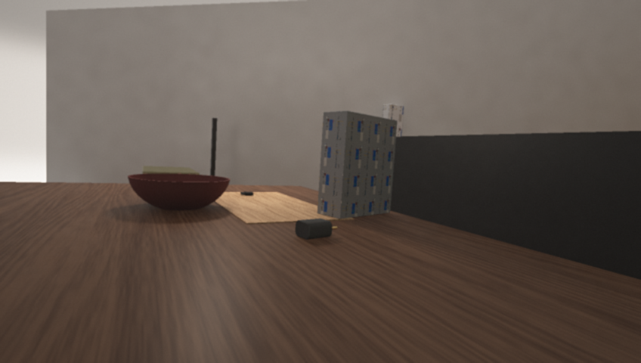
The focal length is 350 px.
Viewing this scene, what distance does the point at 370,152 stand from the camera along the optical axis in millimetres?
700

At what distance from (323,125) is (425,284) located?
41.3cm

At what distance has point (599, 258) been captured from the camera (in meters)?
0.705

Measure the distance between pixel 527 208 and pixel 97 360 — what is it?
89.6 centimetres

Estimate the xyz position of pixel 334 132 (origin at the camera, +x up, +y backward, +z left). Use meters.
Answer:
(0.093, -0.667, -0.027)

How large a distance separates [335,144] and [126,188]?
0.599 metres

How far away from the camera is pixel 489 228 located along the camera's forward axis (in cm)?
92.8

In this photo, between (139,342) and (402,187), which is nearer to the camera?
(139,342)

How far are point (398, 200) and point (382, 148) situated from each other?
0.568 m

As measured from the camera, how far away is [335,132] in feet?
2.178

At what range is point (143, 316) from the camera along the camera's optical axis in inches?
9.76

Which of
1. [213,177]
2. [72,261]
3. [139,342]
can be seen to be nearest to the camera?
[139,342]

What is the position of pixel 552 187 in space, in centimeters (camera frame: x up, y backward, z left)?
(-1.5, -78.8, -52.4)

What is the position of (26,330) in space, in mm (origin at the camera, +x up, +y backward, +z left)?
(-94, -220, 186)

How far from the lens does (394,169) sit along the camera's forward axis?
1279mm

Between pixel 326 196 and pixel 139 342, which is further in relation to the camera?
pixel 326 196

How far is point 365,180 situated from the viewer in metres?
0.699

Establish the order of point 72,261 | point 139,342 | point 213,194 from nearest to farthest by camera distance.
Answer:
point 139,342, point 72,261, point 213,194

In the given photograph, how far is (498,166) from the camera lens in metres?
0.908

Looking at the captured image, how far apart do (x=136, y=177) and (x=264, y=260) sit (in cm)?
43.6

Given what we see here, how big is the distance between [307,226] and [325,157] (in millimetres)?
224

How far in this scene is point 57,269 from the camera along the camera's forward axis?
32.5cm
